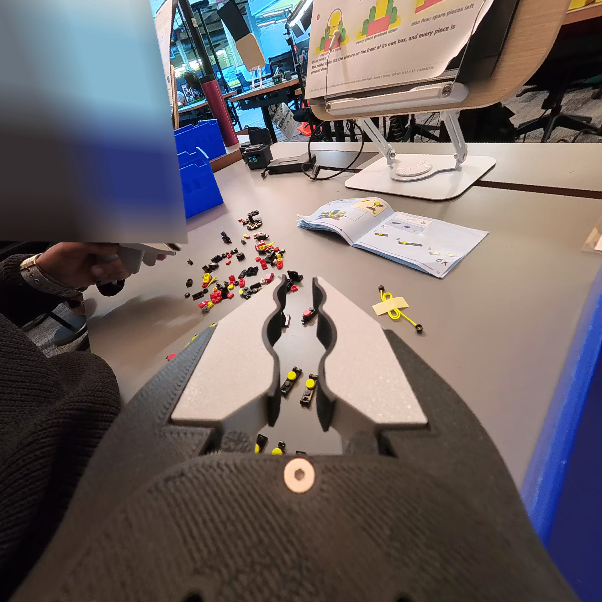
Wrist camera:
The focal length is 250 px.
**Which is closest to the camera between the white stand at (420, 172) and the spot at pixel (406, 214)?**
the spot at pixel (406, 214)

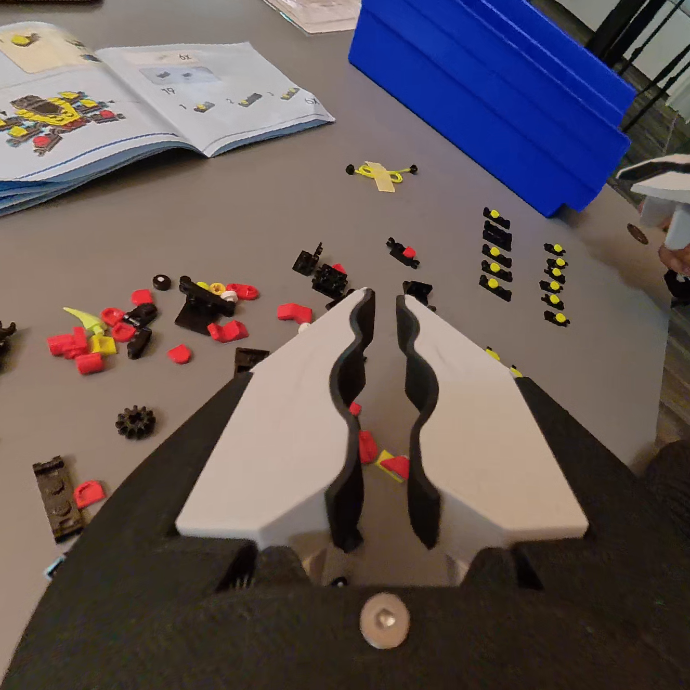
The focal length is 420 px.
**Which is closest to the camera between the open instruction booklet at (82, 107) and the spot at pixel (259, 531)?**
the spot at pixel (259, 531)

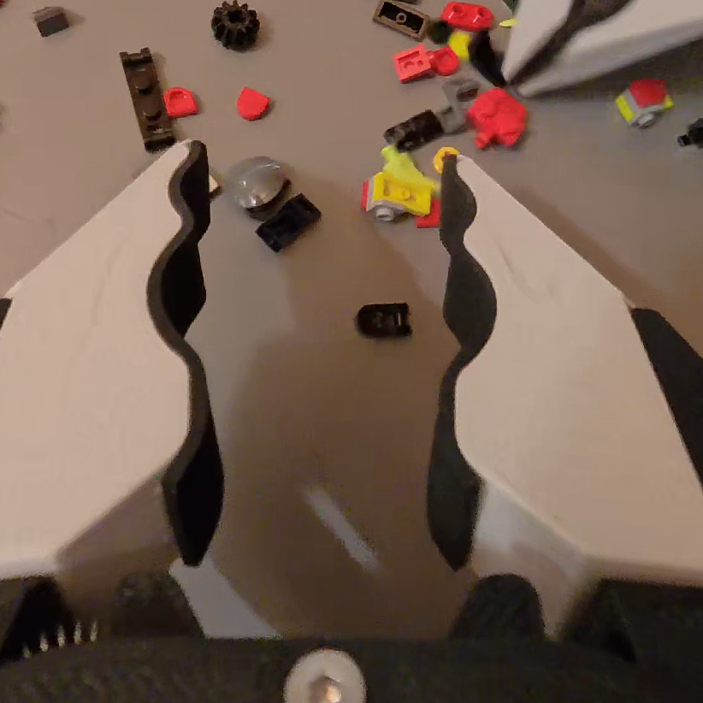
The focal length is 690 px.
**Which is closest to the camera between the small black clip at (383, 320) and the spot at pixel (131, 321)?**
the spot at pixel (131, 321)

